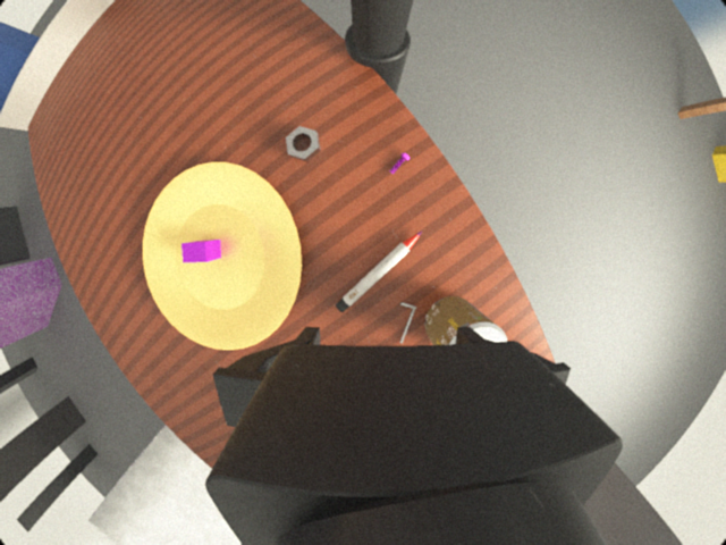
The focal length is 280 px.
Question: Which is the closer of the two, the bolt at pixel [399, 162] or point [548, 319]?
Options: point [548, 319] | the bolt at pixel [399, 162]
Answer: the bolt at pixel [399, 162]

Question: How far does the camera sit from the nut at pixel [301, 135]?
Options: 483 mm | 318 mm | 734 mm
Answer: 318 mm

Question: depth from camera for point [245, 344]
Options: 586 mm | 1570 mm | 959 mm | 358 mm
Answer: 358 mm

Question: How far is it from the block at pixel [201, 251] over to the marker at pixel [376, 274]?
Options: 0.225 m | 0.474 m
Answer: 0.225 m

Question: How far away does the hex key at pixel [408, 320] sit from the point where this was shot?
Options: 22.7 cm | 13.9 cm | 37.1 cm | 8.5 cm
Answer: 37.1 cm

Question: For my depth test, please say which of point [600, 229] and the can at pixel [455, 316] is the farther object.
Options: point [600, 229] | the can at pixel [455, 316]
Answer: point [600, 229]

